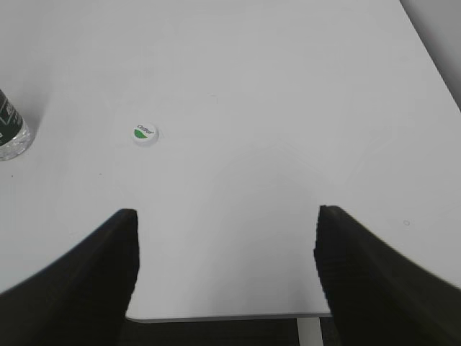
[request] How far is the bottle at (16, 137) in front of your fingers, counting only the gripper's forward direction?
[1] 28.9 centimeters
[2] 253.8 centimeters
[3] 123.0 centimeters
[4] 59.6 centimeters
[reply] 1
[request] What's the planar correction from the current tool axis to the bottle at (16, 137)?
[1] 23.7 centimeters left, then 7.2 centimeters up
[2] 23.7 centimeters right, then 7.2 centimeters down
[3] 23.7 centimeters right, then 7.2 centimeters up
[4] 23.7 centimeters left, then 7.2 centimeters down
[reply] 4
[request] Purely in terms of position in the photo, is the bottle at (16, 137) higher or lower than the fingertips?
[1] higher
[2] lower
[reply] 1
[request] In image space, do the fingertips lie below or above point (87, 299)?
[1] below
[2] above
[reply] 2
